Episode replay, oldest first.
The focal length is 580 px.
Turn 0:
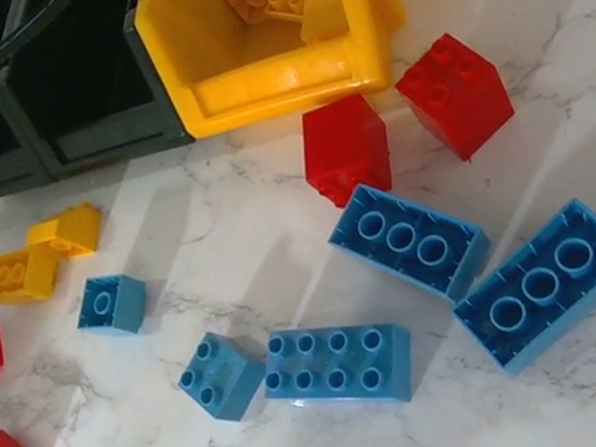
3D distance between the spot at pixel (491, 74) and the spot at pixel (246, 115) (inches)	5.1
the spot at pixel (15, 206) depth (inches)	18.2
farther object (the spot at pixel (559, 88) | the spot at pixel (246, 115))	spot at pixel (246, 115)
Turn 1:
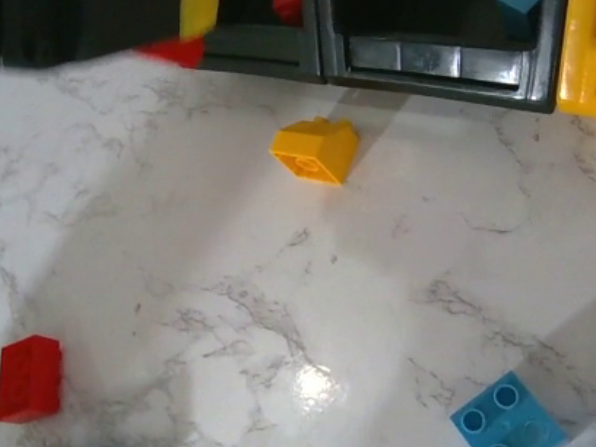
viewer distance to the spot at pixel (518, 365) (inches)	9.3
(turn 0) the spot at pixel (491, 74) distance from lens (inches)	9.3
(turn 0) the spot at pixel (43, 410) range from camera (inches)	14.3
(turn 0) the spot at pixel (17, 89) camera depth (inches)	14.5
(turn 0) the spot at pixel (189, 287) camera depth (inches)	13.1
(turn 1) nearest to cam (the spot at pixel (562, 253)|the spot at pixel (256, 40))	spot at pixel (562, 253)
